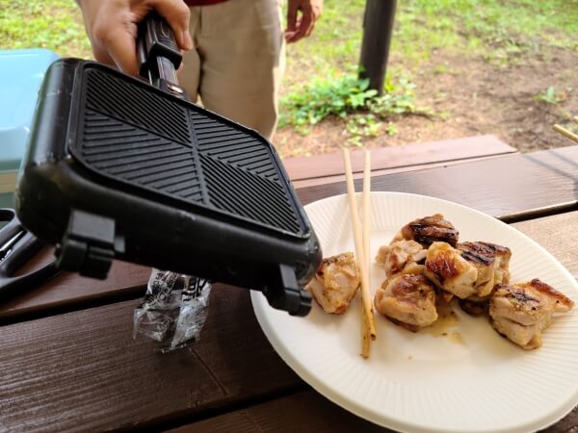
From the camera's point of view, which is nearer: the spot at pixel column 577, row 166 or the clear plastic wrapper?
Answer:
The clear plastic wrapper.
I'd like the distance from the camera to the grilled chicken piece at column 526, row 311. I need it in millimetres. No need to be exact.
Answer:
461 millimeters.
Distance from the pair of chopsticks at column 362, row 244 to the black latch at column 88, row 244? I need it in millimetres. No need to be exact.
Answer:
242 millimeters.
Checking: how far is the grilled chicken piece at column 526, row 311 from the clear plastic wrapper at column 172, row 309? I need it in millimetres. No need to be exact.
Answer:
228 millimeters.
